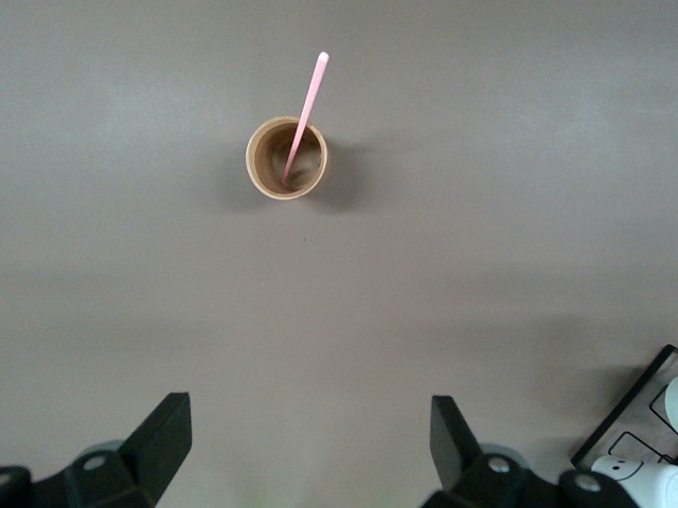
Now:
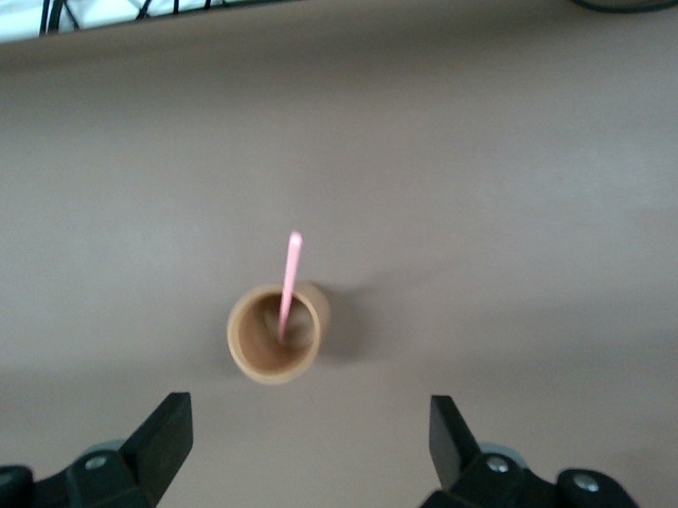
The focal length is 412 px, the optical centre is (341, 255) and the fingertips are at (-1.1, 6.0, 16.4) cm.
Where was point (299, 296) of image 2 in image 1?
[313, 129]
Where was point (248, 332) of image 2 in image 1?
[260, 160]
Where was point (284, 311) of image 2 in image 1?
[296, 141]
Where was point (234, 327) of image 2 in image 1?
[252, 149]
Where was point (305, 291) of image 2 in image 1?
[318, 129]
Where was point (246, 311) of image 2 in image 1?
[263, 139]
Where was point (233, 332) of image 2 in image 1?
[251, 153]
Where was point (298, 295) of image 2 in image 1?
[312, 128]
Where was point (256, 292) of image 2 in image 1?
[275, 122]
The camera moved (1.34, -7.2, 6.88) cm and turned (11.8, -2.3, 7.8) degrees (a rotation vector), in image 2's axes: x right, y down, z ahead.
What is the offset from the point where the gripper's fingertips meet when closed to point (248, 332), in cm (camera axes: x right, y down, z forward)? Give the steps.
Match in image 1: (260, 160)
Lens distortion: small
With the camera's turn undone = (260, 160) rotated by (-11.8, 2.3, -7.8) degrees = (273, 257)
Parallax in y = 257 − 332 = -75 px
Pixels from centre = 257 − 255 = 2 px
Depth = (focal length × move down − pixels from centre × move ahead) / parallax = (412 × (-7.2) − 2 × 6.88) / (-75) = (-2966.4 − 13.76) / (-75) = -2980.16 / (-75) = 39.7 cm
Right of the camera = (x − centre x) × depth / focal length = (248 − 341) × 39.7 / 412 = -9.0 cm
Down from the camera = (y − centre y) × depth / focal length = (332 − 255) × 39.7 / 412 = 7.4 cm
Offset = (right, down, depth) − fingertips = (-9.0, 7.4, 39.7) − (-1.1, 6.0, 16.4) = (-7.9, 1.4, 23.3) cm
Between the fingers? no
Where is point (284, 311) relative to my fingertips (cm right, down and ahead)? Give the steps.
Match in image 1: (296, 141)
Lens distortion: small
With the camera's turn undone = (296, 141) rotated by (-11.8, 2.3, -7.8) degrees = (305, 234)
Parallax in y = 234 − 311 = -77 px
Pixels from centre = 234 − 255 = -21 px
Depth = (focal length × move down − pixels from centre × move ahead) / parallax = (412 × (-7.2) − (-21) × 6.88) / (-77) = (-2966.4 − (-144.48)) / (-77) = -2821.92 / (-77) = 36.6 cm
Right of the camera = (x − centre x) × depth / focal length = (284 − 341) × 36.6 / 412 = -5.1 cm
Down from the camera = (y − centre y) × depth / focal length = (311 − 255) × 36.6 / 412 = 5.0 cm
Offset = (right, down, depth) − fingertips = (-5.1, 5.0, 36.6) − (-1.1, 6.0, 16.4) = (-4.0, -1.0, 20.2) cm
Between the fingers? no
